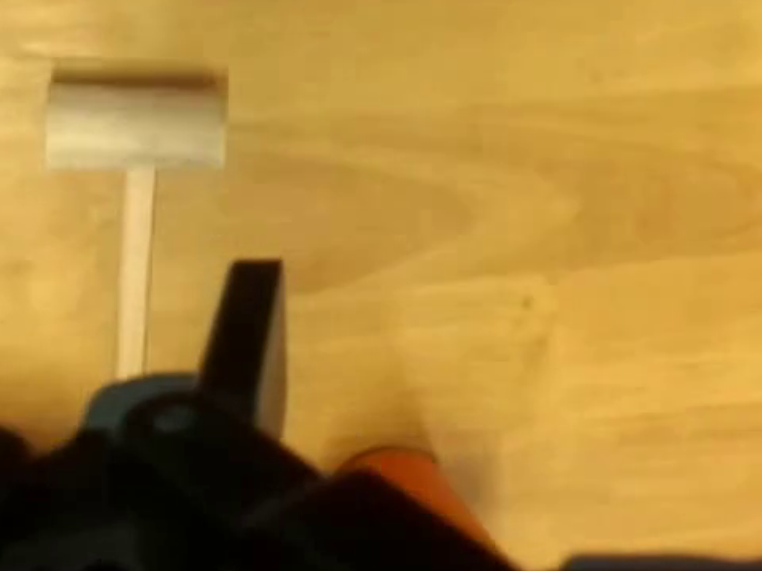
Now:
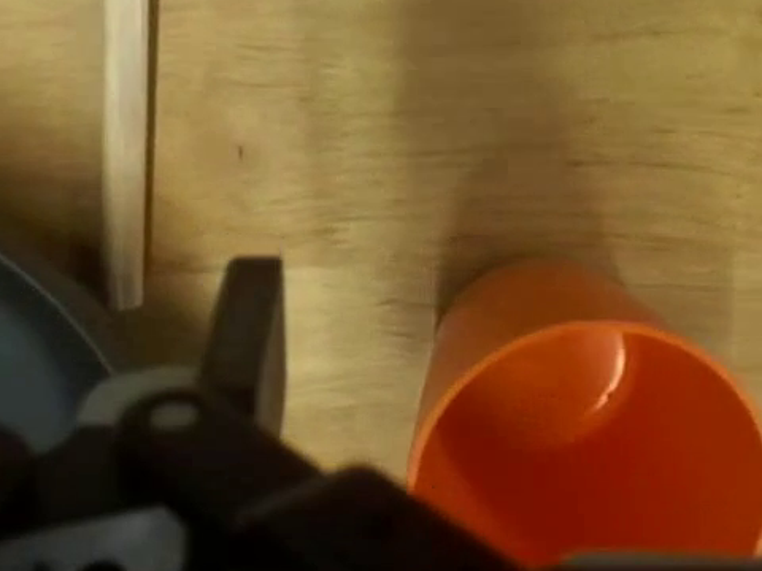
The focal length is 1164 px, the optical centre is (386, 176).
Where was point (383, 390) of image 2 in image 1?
hidden
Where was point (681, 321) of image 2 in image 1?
[471, 476]
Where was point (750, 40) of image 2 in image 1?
[515, 319]
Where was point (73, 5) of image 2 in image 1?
[88, 325]
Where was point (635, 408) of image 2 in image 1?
hidden
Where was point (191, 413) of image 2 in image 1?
on the gripper
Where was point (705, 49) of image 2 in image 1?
[487, 325]
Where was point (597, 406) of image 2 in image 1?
hidden
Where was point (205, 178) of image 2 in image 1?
hidden
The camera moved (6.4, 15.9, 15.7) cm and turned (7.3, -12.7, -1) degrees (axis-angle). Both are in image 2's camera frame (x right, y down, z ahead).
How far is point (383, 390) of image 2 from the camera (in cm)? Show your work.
Same point in image 1: hidden, so can't triangulate
Depth ≈ 32.4 cm
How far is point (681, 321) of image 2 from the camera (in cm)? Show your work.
Same point in image 1: (471, 476)
Lens distortion: small
Corrected for the turn = (471, 476) rotated by (-7.3, 12.7, 1) degrees = (742, 662)
Parallax in y = 662 − 321 = 341 px
Pixels from centre = 662 − 176 = 486 px
Depth = (focal length × move down − pixels from centre × move ahead) / parallax = (1164 × 15.9 − 486 × 15.7) / 341 = (18507.6 − 7630.2) / 341 = 10877.4 / 341 = 31.9 cm
